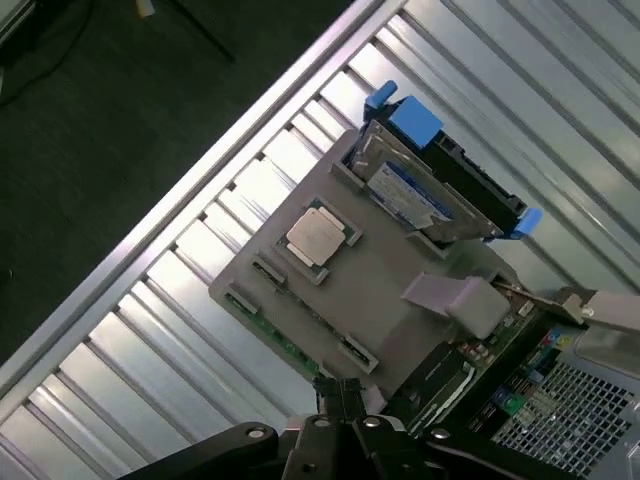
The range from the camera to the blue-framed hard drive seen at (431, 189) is 0.244 m.
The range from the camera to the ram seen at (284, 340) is 0.355 m.
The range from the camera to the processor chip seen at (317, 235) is 0.356 m.
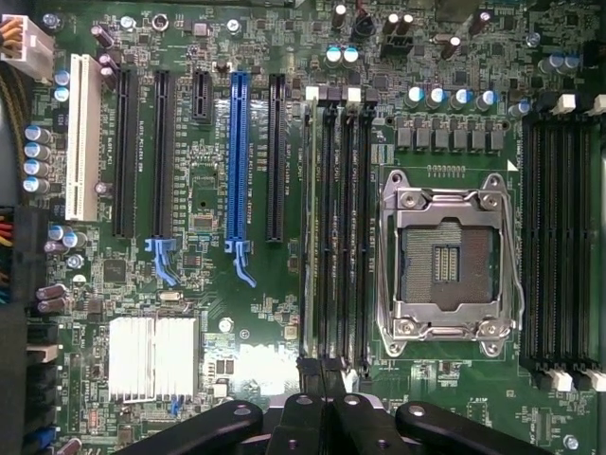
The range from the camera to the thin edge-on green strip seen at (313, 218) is 0.204 m.
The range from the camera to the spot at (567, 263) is 0.210 m.
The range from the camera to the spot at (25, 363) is 0.178 m.
